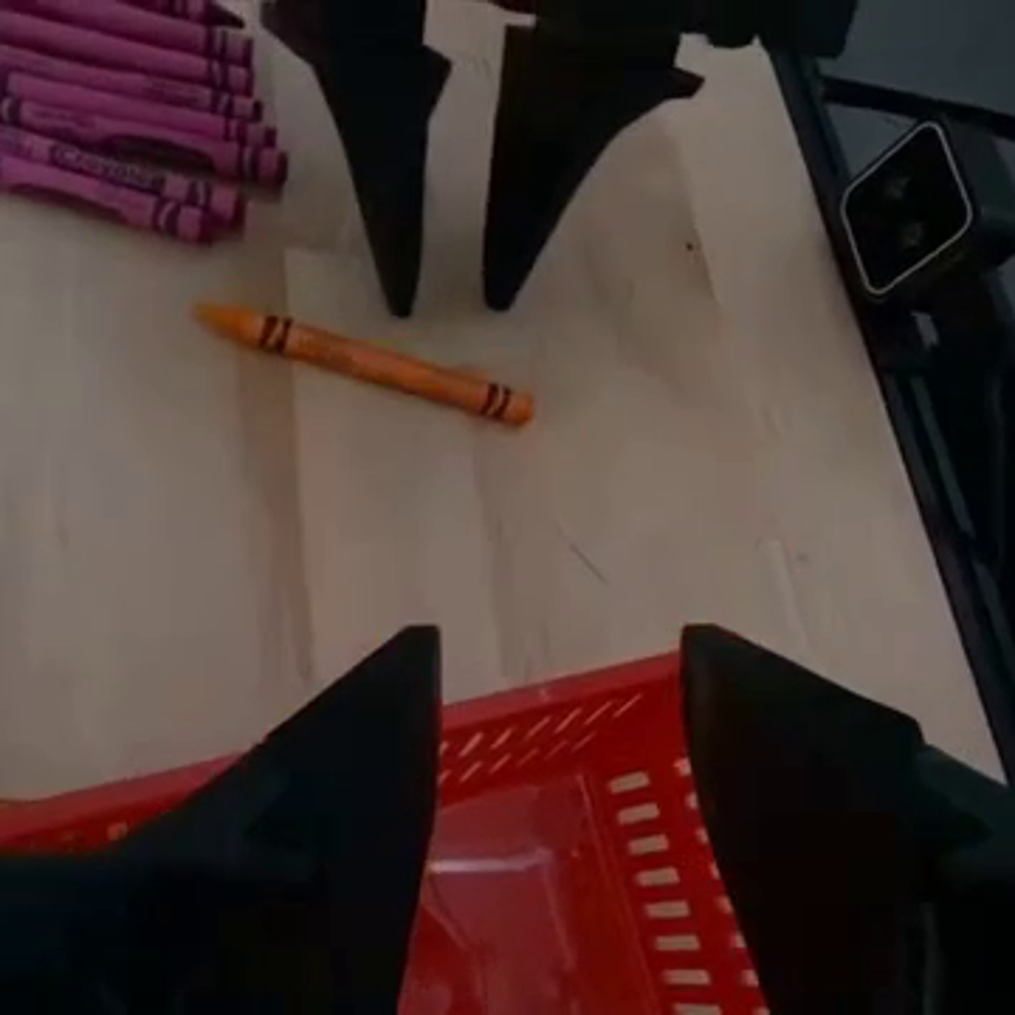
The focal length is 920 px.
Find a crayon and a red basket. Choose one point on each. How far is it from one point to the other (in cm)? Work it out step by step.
Crayon: pixel (272, 334), depth ~ 23.8 cm
Red basket: pixel (579, 920), depth ~ 20.9 cm
Gap across the image ~ 16.0 cm
Depth gap = 23.8 - 20.9 = 2.9 cm
Straight-line distance = sqrt(gap across the image**2 + depth gap**2) = sqrt(16.0**2 + 2.9**2) = 16.3 cm
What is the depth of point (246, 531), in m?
0.221
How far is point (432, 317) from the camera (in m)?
0.262
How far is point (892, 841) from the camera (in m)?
0.063
